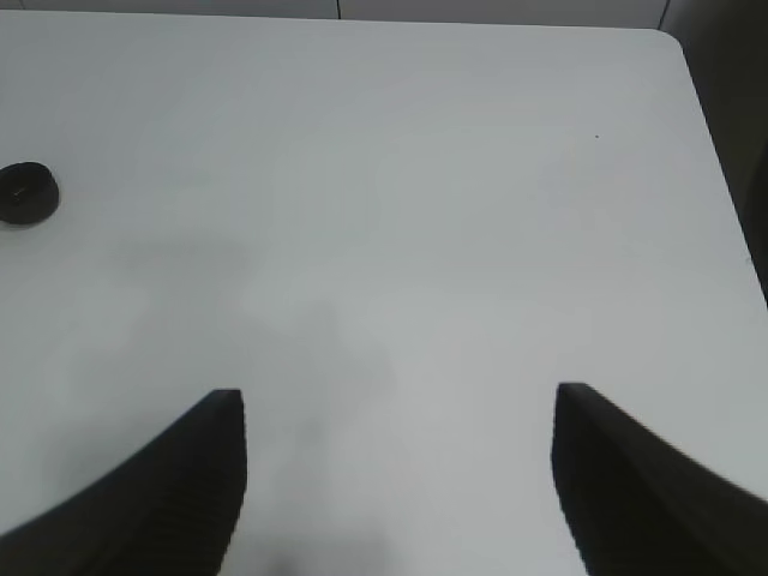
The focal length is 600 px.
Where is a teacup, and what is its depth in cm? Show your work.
Location: (27, 191)
Opposite edges: (30, 162), (30, 226)
Span in pixels = 226 - 162 = 64 px
Actual span ~ 4.8 cm
Distance from the camera = focal length * actual span / span in pixels = 600 * 4.8 / 64 = 45.0 cm
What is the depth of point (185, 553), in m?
0.090
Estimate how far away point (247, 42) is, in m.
0.576
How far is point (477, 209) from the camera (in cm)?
45.9
